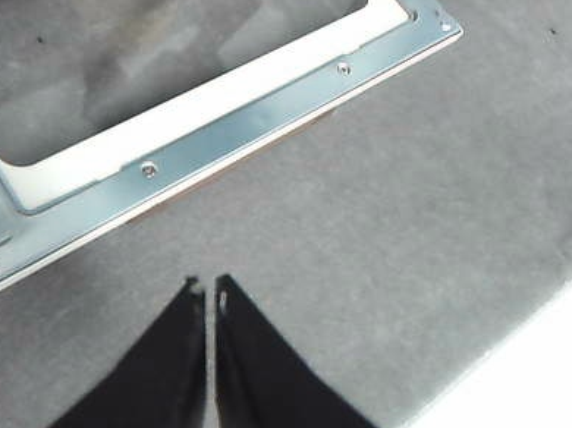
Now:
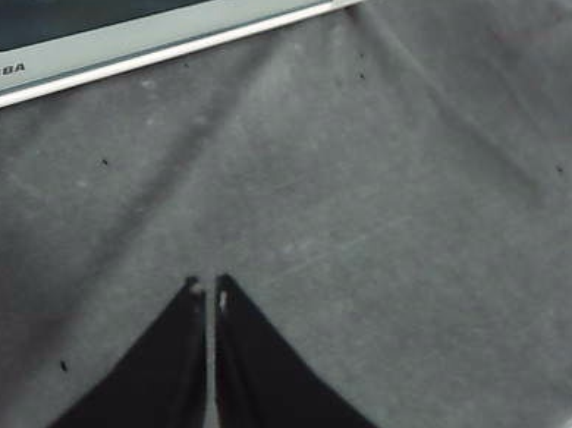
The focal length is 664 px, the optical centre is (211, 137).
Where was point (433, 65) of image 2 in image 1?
out of view
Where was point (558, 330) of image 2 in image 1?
[546, 200]
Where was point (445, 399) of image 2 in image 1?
[423, 276]
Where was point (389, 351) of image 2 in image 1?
[363, 229]
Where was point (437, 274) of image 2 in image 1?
[416, 147]
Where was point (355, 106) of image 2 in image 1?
out of view
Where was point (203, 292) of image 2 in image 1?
on the gripper
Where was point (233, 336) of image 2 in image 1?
on the gripper
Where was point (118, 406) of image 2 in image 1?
on the gripper
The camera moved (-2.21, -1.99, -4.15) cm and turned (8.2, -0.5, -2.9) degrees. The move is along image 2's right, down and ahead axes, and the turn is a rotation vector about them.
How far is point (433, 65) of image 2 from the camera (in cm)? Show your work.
Same point in image 1: out of view, so can't triangulate
Depth ≈ 53.5 cm
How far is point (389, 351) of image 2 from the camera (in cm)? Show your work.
Same point in image 1: (363, 229)
Lens distortion: small
Corrected for the turn = (363, 229) rotated by (-8.2, 0.5, 2.9) degrees = (367, 337)
Parallax in x = 367 − 389 = -22 px
Pixels from centre = 367 − 211 = 156 px
Depth = (focal length × move right − pixels from centre × move ahead) ÷ parallax = (664 × (-2.21) − 156 × (-4.15)) ÷ (-22) = (-1467.44 − (-647.4)) ÷ (-22) = -820.04 ÷ (-22) = 37.3 cm
